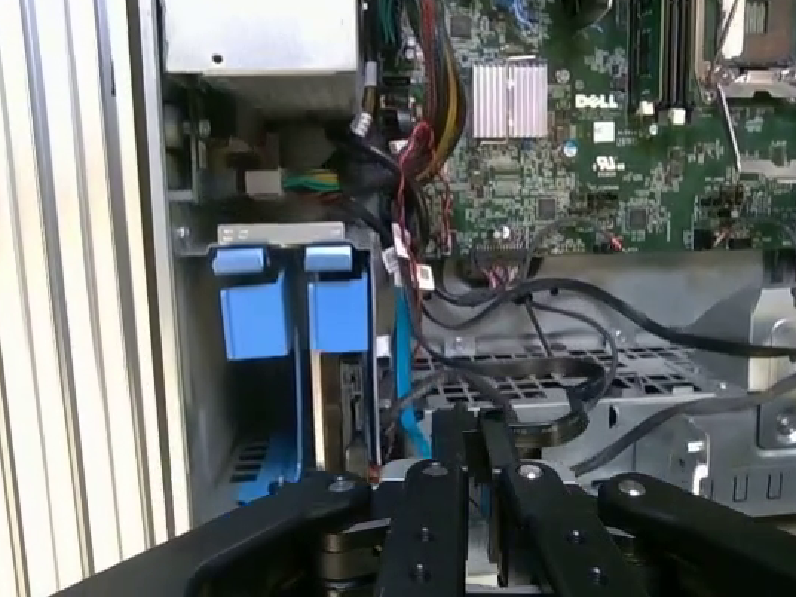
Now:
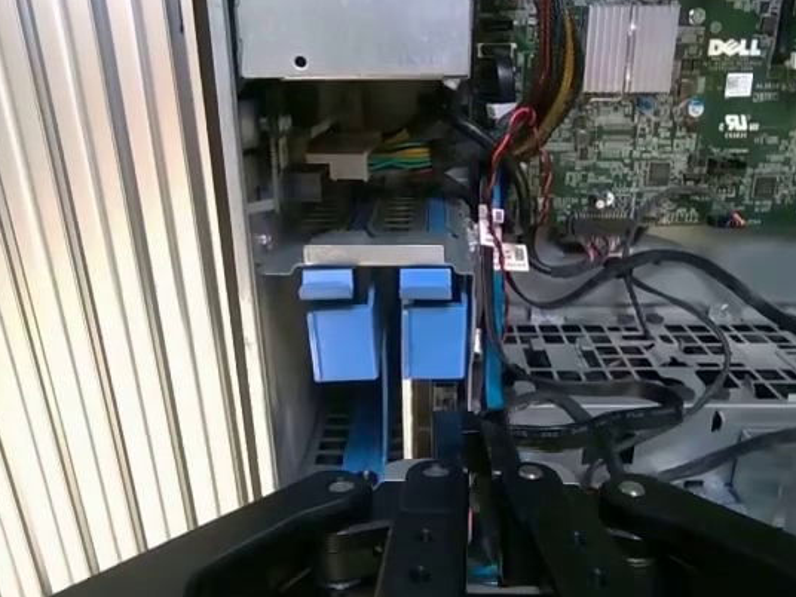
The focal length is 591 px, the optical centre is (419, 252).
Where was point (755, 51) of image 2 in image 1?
[613, 104]
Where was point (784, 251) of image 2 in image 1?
[664, 278]
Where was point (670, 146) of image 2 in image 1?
[553, 184]
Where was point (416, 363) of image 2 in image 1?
[323, 335]
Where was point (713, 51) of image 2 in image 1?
[579, 104]
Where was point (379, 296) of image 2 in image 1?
[289, 280]
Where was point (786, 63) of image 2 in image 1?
[637, 111]
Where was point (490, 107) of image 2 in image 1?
[392, 144]
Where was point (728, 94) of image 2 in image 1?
[596, 139]
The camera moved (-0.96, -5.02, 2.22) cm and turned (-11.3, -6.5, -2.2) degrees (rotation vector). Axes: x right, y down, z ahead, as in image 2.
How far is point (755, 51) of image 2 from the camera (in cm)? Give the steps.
In image 1: (613, 104)
Lens distortion: small
Corrected for the turn = (613, 104) rotated by (11.3, 6.5, 2.2) degrees = (717, -29)
Parallax in y = -29 − 51 = -80 px
Pixels from centre = -29 − 252 = -281 px
Depth = (focal length × move down − pixels from centre × move ahead) / parallax = (591 × (-5.02) − (-281) × 2.22) / (-80) = (-2966.82 − (-623.82)) / (-80) = -2343 / (-80) = 29.3 cm
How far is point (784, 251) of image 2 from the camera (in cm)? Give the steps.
In image 1: (664, 278)
Lens distortion: small
Corrected for the turn = (664, 278) rotated by (11.3, 6.5, 2.2) degrees = (751, 170)
Parallax in y = 170 − 251 = -81 px
Pixels from centre = 170 − 252 = -82 px
Depth = (focal length × move down − pixels from centre × move ahead) / parallax = (591 × (-5.02) − (-82) × 2.22) / (-81) = (-2966.82 − (-182.04)) / (-81) = -2784.78 / (-81) = 34.4 cm
